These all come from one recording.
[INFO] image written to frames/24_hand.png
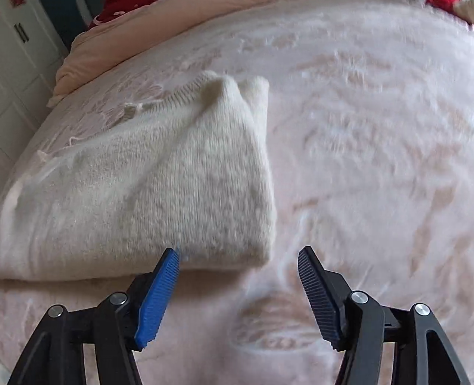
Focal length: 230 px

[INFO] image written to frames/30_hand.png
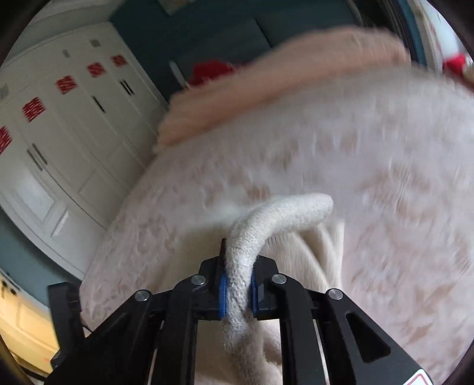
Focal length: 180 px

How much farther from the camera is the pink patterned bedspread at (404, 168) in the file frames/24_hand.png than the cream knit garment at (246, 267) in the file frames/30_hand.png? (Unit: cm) 6.2
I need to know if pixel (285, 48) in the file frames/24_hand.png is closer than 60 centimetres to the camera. yes
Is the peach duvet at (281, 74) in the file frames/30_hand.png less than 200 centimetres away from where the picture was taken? yes
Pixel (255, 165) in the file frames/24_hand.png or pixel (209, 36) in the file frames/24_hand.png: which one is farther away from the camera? pixel (209, 36) in the file frames/24_hand.png
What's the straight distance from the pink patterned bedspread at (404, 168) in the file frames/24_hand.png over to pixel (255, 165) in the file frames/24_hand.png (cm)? 12.4
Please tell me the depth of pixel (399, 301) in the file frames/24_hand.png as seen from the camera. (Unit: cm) 10.1
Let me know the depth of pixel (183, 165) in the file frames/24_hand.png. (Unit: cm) 15.4
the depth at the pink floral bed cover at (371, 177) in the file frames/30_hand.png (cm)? 25.1
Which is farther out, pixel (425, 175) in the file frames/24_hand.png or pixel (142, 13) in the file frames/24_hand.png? pixel (142, 13) in the file frames/24_hand.png
